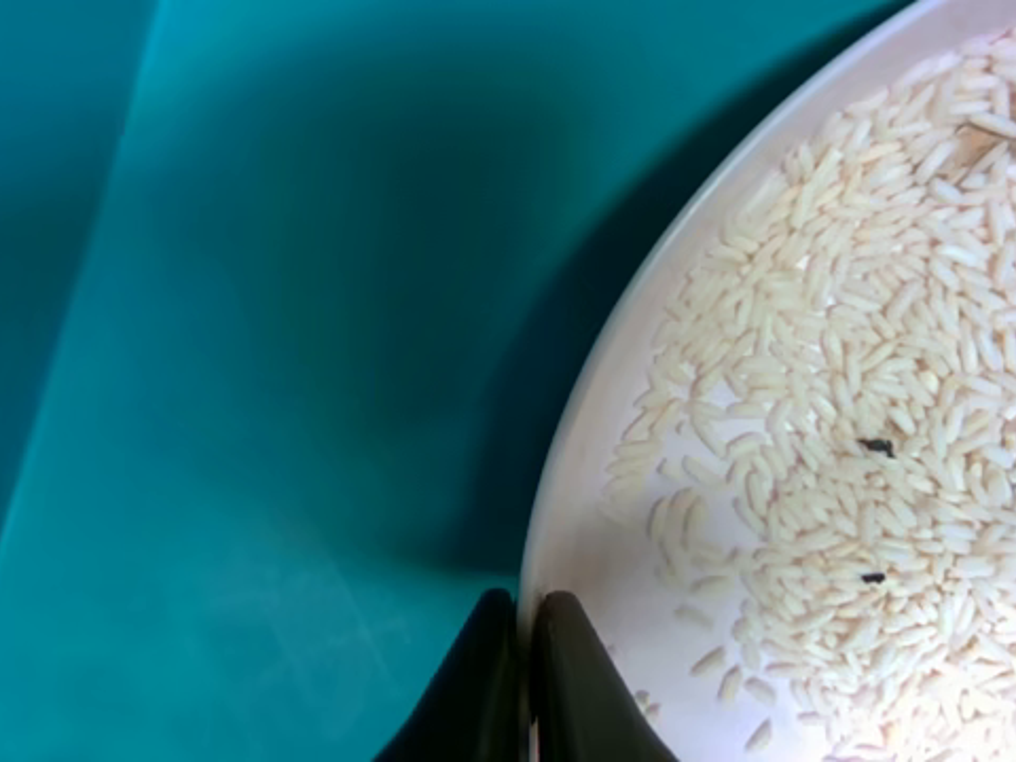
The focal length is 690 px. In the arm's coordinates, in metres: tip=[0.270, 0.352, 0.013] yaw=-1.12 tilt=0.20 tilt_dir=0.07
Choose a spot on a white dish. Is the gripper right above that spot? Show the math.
White dish: at (589, 557)
Where the gripper would land: (519, 592)
Error right in the image: about 0.010 m
Error up in the image: about 0.006 m
Image right, in the arm's axes = (cos(yaw), sin(yaw)) = (cos(-1.12), sin(-1.12)) = (0.436, -0.900)
Image up, in the arm's axes = (-sin(yaw), cos(yaw)) = (0.900, 0.436)
Move = error right * image right + error up * image up = 0.010 * (0.436, -0.900) + 0.006 * (0.900, 0.436) = (0.010, -0.006) m
Target = tip + move = (0.270, 0.352) + (0.010, -0.006) = (0.280, 0.346) m
Distance to move = sqrt(0.010^2 + (-0.006)^2) = 0.012 m
Lined up (within 0.02 m)? 0.012 < 0.02, so yes
